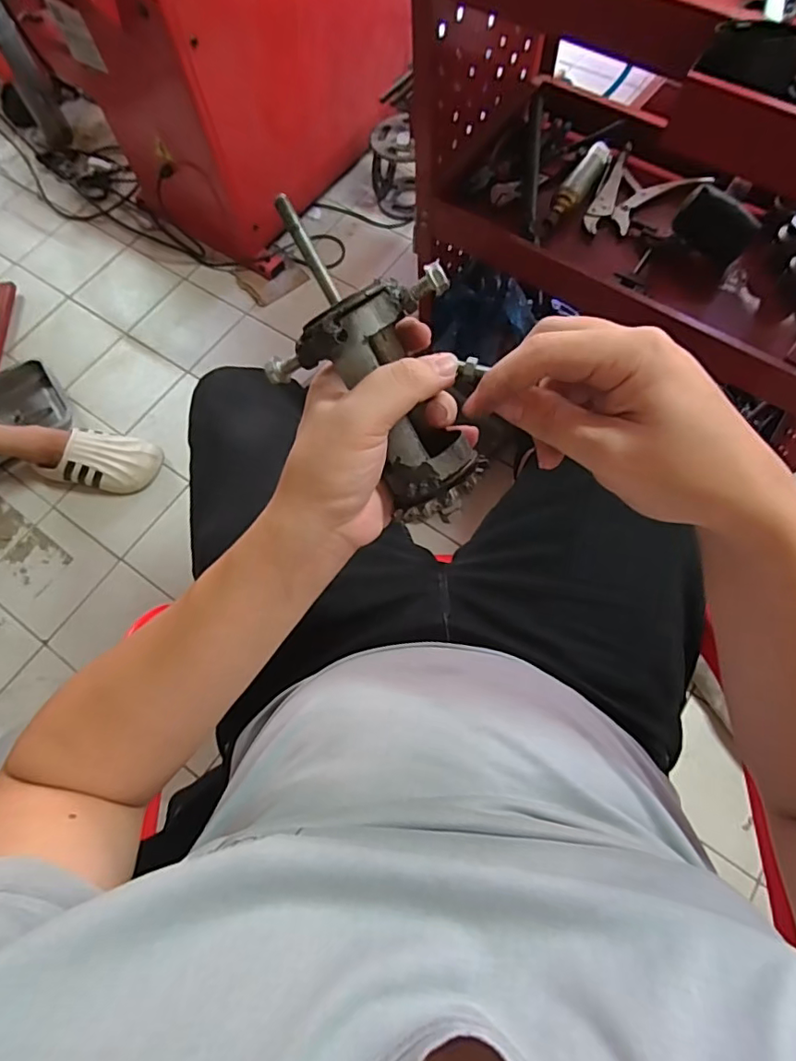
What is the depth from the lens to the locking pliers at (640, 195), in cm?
82.3
